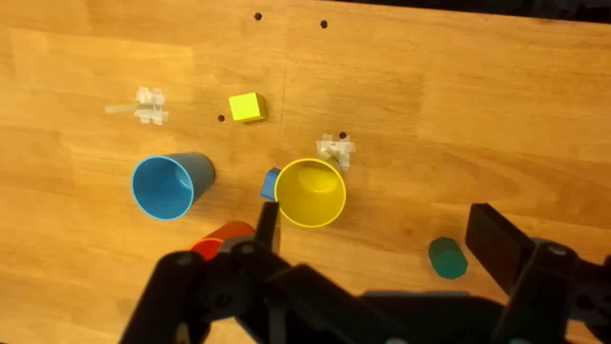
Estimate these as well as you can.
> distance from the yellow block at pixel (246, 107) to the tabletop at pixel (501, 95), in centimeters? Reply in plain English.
From the yellow block at pixel (246, 107) to the tabletop at pixel (501, 95) it is 29.3 cm.
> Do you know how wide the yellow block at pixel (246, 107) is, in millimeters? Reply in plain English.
The yellow block at pixel (246, 107) is approximately 43 mm in width.
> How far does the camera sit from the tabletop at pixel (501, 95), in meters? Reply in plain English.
Along the camera's viewing axis, the tabletop at pixel (501, 95) is 0.395 m out.
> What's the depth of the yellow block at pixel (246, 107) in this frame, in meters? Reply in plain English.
Looking through the camera, the yellow block at pixel (246, 107) is about 0.419 m away.
